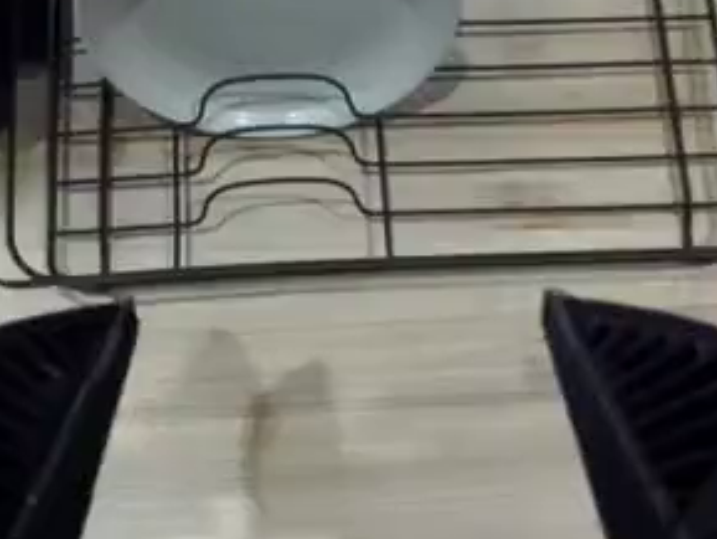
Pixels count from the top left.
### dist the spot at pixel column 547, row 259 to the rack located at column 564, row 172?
6.9 cm

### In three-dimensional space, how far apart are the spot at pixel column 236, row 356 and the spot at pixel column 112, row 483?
8.7 cm

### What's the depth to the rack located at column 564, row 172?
49.4 cm

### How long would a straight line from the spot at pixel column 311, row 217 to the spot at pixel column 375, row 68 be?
8.5 cm

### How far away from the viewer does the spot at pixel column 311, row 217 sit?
48.2 cm

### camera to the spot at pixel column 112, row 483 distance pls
44.9 cm

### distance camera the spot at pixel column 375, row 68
45.9 cm

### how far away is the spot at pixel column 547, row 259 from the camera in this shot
44.8 cm

